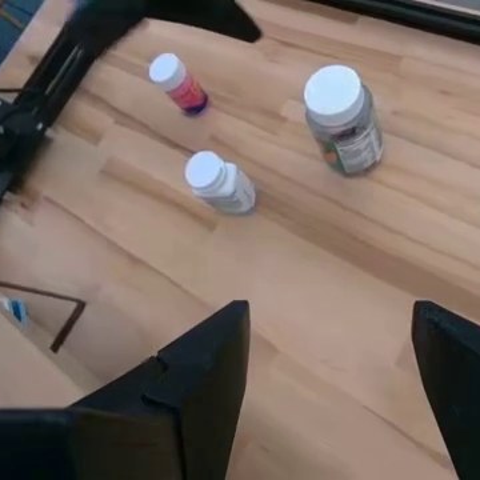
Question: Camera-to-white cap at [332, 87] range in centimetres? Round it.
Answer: 37 cm

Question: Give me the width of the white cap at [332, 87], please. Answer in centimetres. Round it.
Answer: 5 cm

